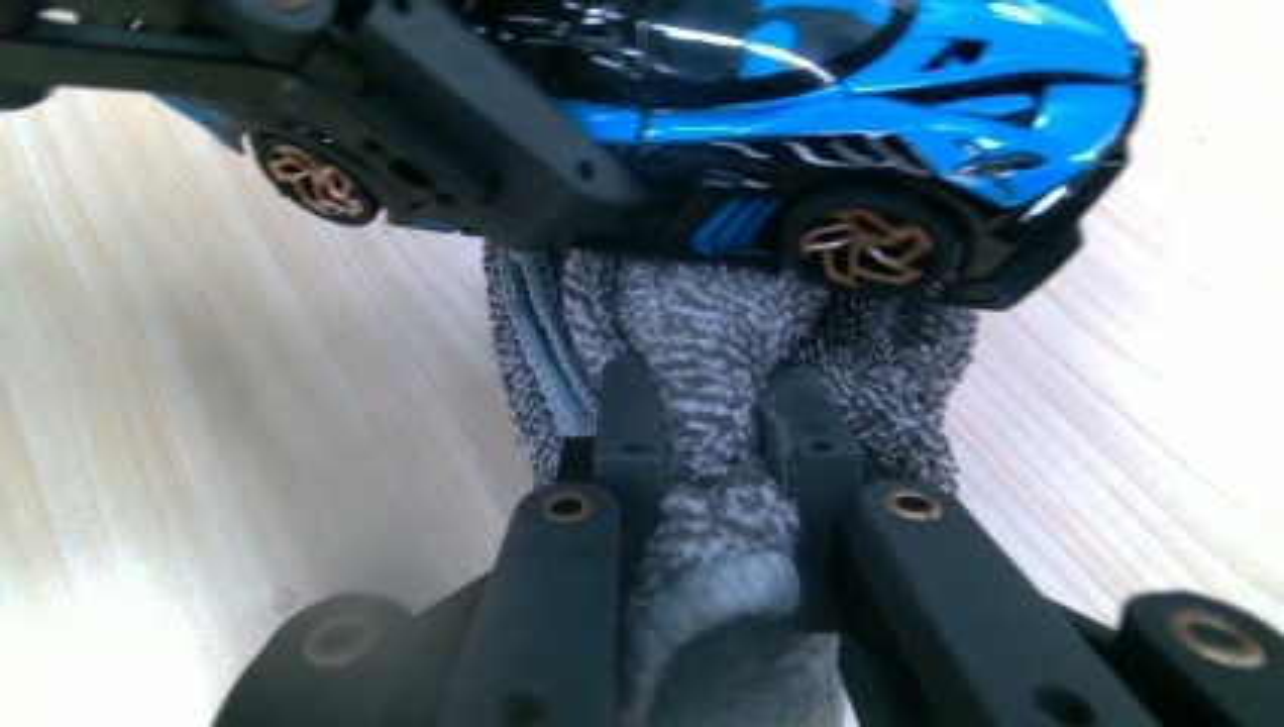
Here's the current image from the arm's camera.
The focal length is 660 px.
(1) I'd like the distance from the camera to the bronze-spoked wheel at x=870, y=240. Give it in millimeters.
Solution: 87mm
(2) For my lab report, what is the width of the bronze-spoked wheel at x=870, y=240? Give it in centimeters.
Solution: 2.2cm
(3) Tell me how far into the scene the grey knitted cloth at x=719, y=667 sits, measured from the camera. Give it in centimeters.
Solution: 7.7cm
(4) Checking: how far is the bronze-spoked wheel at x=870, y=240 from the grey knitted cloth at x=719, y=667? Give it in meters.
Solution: 0.057m
